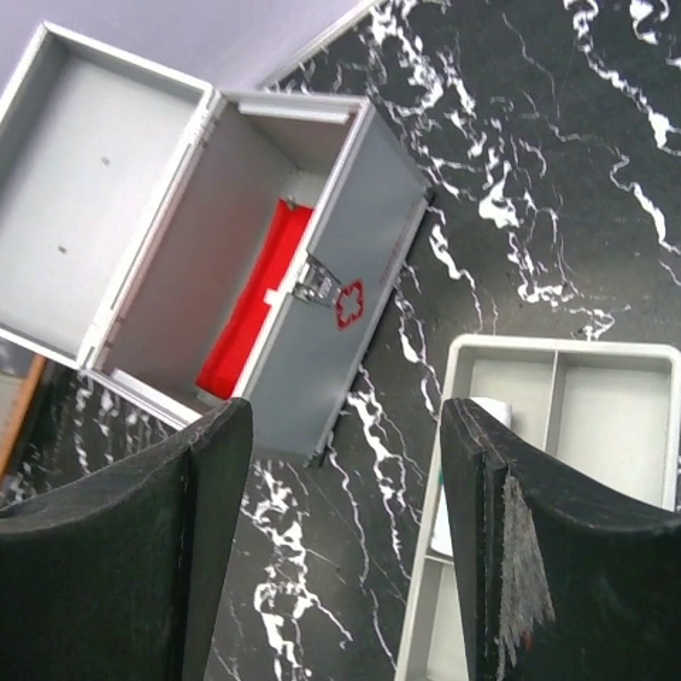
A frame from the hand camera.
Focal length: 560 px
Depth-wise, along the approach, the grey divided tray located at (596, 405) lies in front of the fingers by 4.6 in.
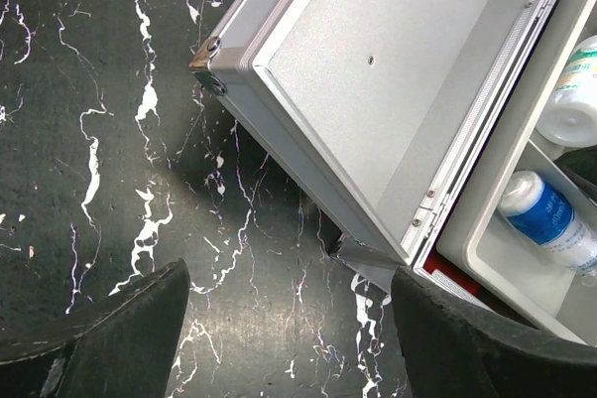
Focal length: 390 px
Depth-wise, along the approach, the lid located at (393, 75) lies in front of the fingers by 5.3 in.
